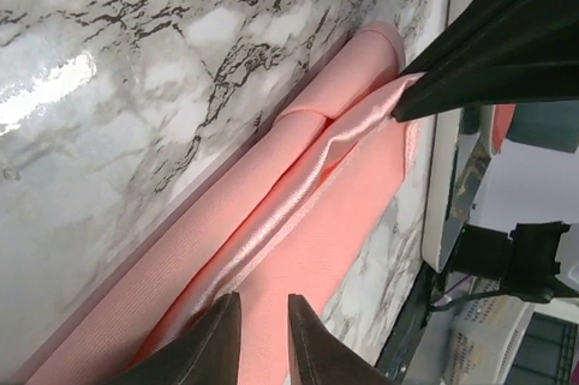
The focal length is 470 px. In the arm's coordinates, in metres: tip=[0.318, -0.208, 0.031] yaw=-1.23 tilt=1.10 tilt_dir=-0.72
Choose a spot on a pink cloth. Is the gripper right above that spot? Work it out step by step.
Pink cloth: pixel (280, 227)
Where the gripper would land: (218, 290)
Offset right in the image ≈ 0.017 m
Offset up in the image ≈ 0.020 m
Image right, in the arm's axes = (cos(yaw), sin(yaw)) = (cos(-1.23), sin(-1.23)) = (0.334, -0.942)
Image up, in the arm's axes = (-sin(yaw), cos(yaw)) = (0.942, 0.334)
Move = offset right × image right + offset up × image up = 0.017 × (0.334, -0.942) + 0.020 × (0.942, 0.334) = (0.025, -0.009) m
Goal = tip + move = (0.318, -0.208) + (0.025, -0.009) = (0.343, -0.217) m
Length of the move = √(0.025² + (-0.009)²) = 0.027 m
Lined up (within 0.02 m)? 0.027 ≥ 0.02, so no
